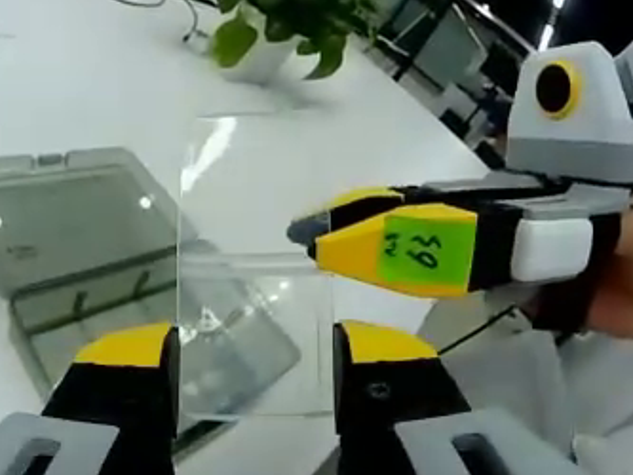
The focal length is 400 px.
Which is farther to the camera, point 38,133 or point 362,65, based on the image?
point 362,65

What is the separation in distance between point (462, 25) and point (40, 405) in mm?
6165

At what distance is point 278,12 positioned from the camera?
57.3 cm

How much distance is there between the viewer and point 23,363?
18.7 centimetres

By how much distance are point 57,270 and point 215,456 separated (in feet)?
0.520

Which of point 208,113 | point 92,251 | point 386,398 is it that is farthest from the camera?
point 208,113

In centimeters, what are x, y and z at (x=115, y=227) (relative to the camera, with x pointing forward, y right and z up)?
(27.1, -14.8, 0.3)

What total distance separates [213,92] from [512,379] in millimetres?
552

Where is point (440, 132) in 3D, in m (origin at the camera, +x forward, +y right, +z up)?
(1.525, 0.507, 0.401)

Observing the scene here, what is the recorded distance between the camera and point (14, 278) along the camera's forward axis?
0.611 ft

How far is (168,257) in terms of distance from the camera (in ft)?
0.894

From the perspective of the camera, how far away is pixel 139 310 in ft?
0.884

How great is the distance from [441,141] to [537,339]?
1.191 meters

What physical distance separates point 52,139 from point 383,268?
338 mm

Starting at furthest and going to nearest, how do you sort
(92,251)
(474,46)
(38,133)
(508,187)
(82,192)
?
1. (474,46)
2. (38,133)
3. (82,192)
4. (92,251)
5. (508,187)

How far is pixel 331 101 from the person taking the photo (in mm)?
899

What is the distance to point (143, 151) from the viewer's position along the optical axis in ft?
1.265

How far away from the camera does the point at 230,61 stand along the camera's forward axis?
612mm

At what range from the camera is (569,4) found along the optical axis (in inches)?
139.18

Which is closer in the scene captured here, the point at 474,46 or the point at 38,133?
the point at 38,133

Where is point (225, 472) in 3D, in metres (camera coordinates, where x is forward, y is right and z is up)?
(0.230, -0.052, -0.160)

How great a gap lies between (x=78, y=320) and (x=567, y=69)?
31.4cm

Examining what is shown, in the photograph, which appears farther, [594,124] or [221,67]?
[221,67]
